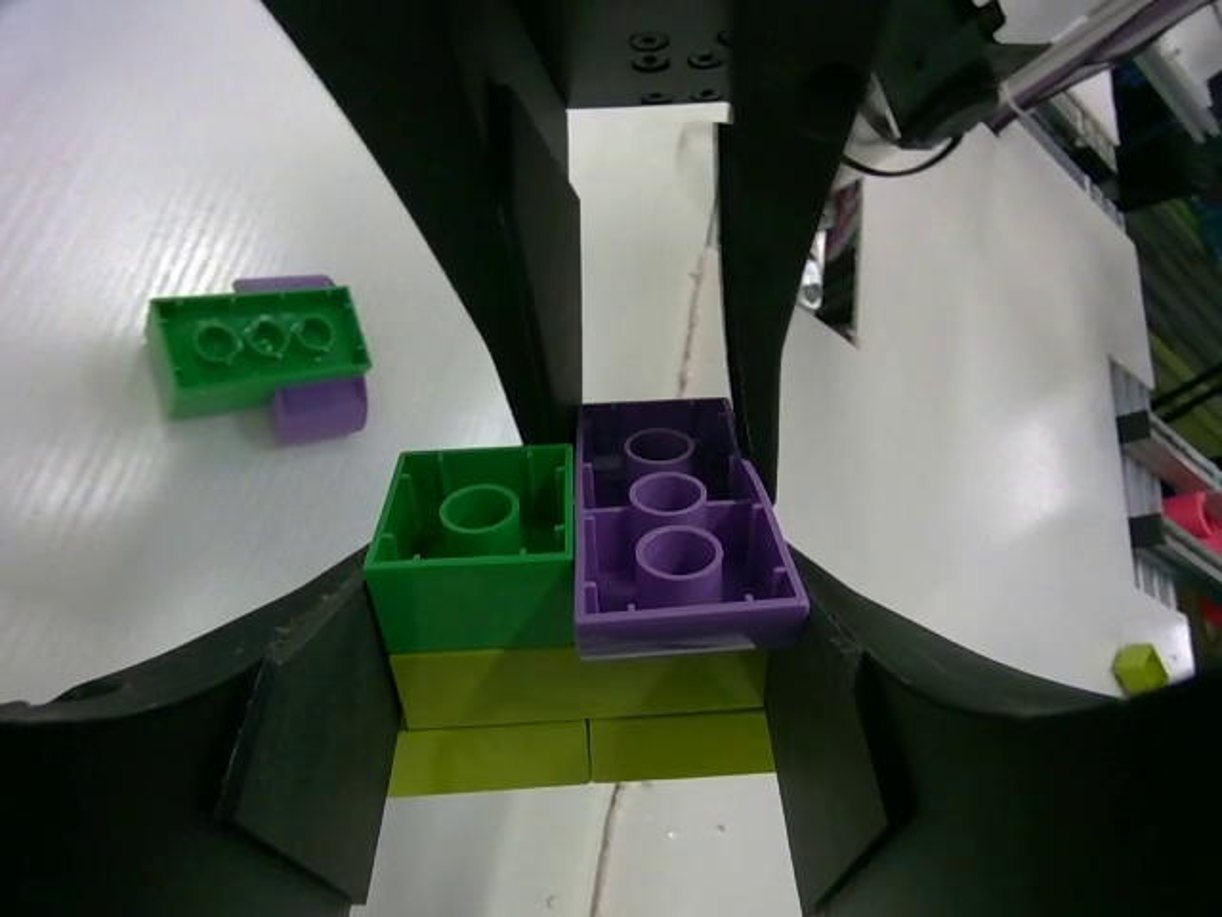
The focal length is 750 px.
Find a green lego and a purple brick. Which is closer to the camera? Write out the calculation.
Green lego: at (222, 348), depth ≈ 24.3 cm
Purple brick: at (684, 564), depth ≈ 12.0 cm
Depths: 12.0 < 24.3
Closer to the camera: purple brick
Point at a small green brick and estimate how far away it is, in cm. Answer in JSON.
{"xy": [1138, 669], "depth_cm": 55.7}
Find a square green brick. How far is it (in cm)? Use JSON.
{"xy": [468, 564], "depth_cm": 11.5}
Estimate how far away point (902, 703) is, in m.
0.071
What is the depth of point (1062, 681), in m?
0.534
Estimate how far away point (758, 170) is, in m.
0.101
